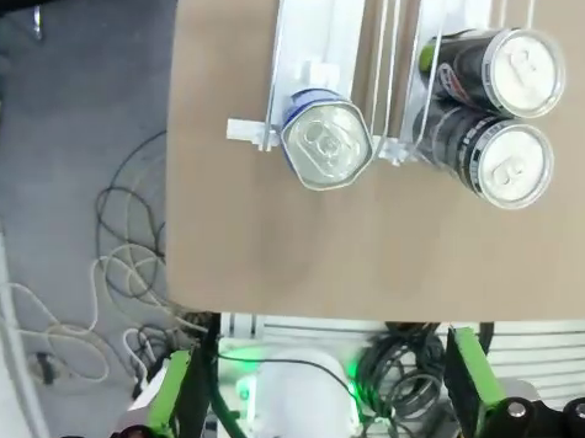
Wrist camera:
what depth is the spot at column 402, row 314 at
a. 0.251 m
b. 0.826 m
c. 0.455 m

c

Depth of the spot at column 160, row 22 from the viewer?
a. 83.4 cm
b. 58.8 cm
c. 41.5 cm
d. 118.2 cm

d

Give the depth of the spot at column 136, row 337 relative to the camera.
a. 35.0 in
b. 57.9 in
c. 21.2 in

b

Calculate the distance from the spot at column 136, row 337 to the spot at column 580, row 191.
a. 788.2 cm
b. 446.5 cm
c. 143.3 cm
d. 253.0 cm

c

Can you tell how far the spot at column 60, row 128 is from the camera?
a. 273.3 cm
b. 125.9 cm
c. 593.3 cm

b

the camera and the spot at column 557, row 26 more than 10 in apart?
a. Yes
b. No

a

